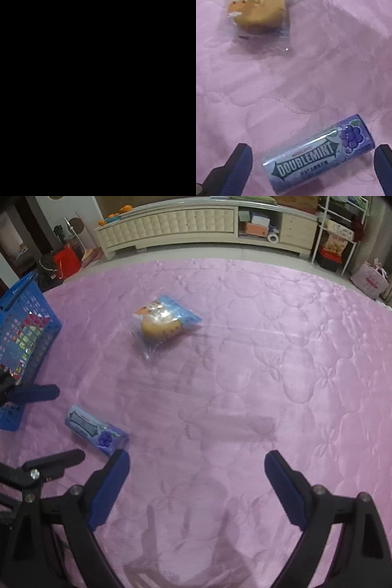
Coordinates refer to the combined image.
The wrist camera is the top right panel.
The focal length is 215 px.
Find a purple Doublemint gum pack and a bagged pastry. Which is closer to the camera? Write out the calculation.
Purple Doublemint gum pack: at (318, 154), depth ~ 13.7 cm
Bagged pastry: at (259, 13), depth ~ 17.5 cm
Compare the depths: 13.7 < 17.5
Closer to the camera: purple Doublemint gum pack
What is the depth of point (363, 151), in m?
0.139
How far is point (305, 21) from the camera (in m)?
0.199
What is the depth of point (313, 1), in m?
0.209
